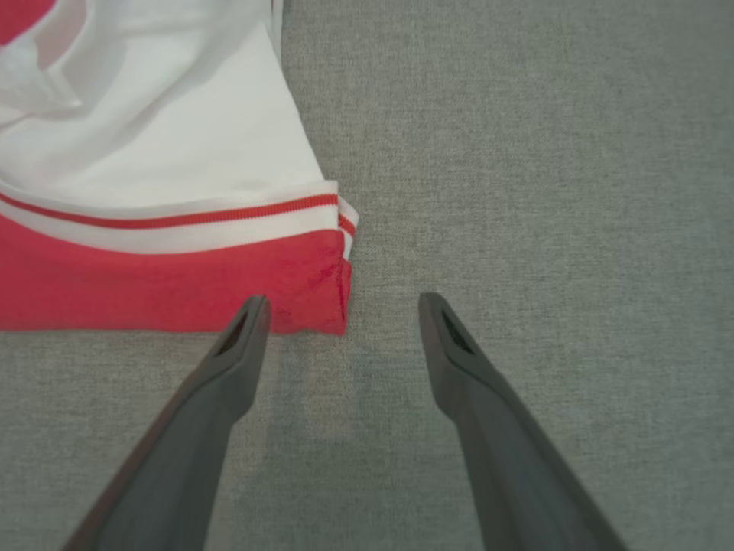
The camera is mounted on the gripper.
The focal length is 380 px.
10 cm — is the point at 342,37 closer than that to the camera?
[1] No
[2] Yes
[1] No

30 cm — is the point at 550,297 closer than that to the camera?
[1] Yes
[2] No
[1] Yes

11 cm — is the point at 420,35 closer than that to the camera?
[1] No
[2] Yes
[1] No

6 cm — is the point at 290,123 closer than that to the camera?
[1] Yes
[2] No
[2] No

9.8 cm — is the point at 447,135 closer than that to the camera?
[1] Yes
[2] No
[2] No

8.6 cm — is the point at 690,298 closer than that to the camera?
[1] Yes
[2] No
[2] No

